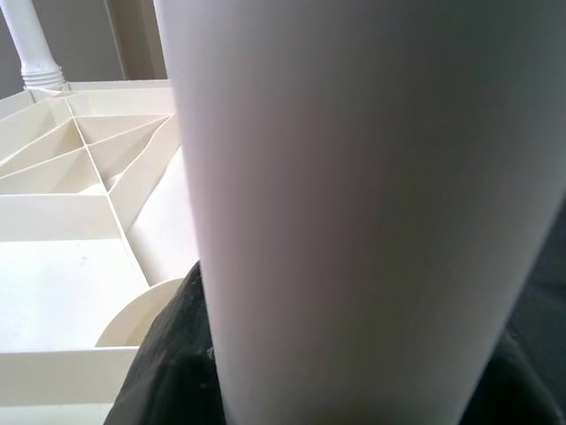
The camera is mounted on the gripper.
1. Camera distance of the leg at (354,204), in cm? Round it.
about 5 cm
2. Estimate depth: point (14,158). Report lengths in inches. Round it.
about 13 in
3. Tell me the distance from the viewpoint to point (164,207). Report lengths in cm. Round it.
about 26 cm
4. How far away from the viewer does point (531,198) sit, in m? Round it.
about 0.05 m
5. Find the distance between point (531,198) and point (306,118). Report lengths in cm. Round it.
about 3 cm
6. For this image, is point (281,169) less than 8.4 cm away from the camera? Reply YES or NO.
YES
